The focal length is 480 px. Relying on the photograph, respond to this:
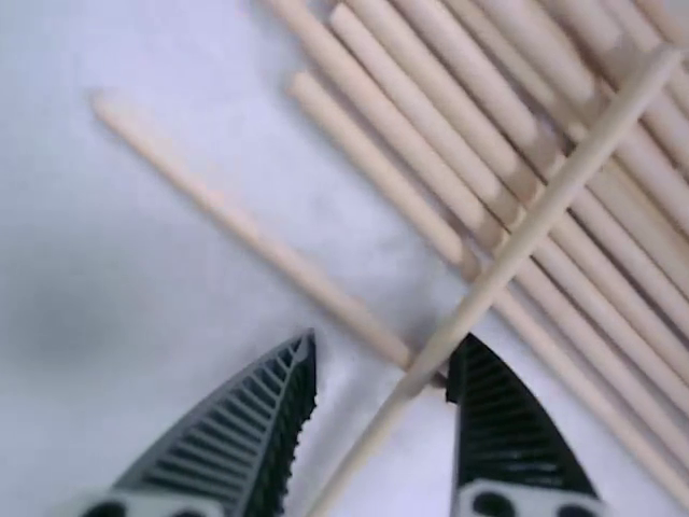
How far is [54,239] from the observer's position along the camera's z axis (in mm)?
122

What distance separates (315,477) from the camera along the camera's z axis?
0.505 feet

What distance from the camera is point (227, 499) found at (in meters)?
0.081

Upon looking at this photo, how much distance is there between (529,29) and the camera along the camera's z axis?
4.10 inches

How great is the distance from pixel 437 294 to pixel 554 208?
0.122 feet

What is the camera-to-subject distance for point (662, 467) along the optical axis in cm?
14.8

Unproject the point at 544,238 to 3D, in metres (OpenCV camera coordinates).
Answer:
(0.050, -0.005, 0.122)

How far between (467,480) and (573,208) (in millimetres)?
72

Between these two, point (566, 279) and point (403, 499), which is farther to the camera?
point (403, 499)

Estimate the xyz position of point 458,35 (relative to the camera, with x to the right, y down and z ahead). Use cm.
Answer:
(2.4, -4.9, 10.6)

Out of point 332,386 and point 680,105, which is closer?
point 680,105

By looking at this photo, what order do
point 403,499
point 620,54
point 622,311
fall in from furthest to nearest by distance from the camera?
point 403,499 > point 622,311 > point 620,54

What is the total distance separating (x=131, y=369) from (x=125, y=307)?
20 mm

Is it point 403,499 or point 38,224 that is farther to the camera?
point 403,499

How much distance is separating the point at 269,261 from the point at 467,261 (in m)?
0.051

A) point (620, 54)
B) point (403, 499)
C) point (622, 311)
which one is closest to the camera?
point (620, 54)

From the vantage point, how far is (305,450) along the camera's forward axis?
15.0 cm

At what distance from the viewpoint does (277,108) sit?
0.370ft

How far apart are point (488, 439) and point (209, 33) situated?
102 millimetres

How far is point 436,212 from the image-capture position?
0.125 meters

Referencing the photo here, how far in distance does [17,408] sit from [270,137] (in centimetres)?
10.8

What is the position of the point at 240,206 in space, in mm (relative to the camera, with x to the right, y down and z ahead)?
(-26, -13, 120)

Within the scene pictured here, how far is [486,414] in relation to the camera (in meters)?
0.098
